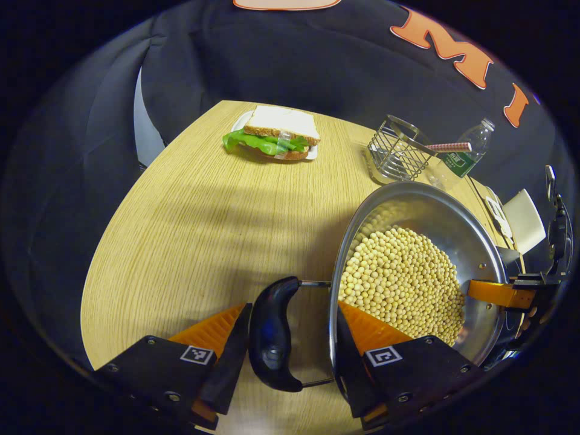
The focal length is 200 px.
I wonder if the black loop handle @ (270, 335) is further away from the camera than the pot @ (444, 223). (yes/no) No
